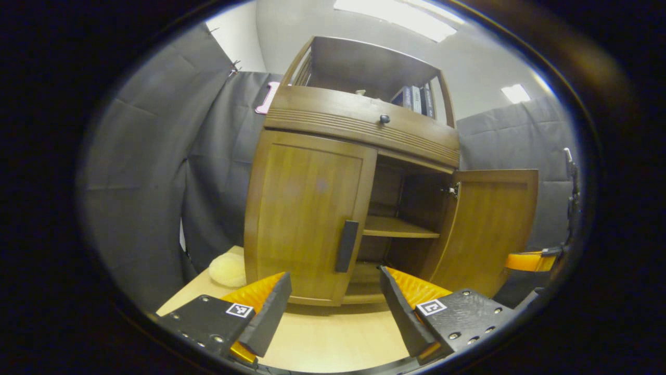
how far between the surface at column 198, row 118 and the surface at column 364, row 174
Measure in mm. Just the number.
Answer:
1017
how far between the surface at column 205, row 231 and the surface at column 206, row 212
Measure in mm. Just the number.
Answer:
138
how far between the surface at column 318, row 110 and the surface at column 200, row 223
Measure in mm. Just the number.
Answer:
952
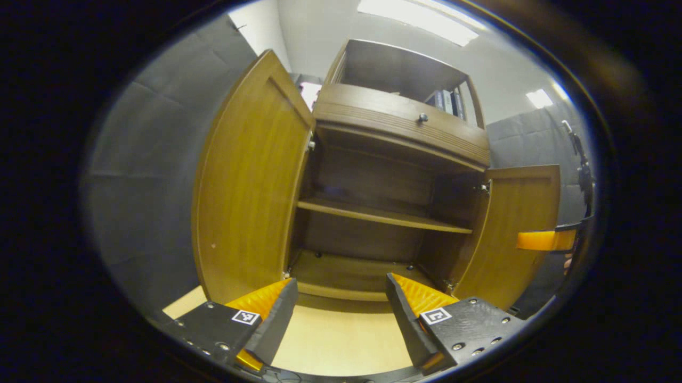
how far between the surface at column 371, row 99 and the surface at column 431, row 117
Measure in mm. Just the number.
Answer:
145
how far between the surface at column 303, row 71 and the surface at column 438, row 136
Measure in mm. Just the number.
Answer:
1078
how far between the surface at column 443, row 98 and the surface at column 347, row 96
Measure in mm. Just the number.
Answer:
320
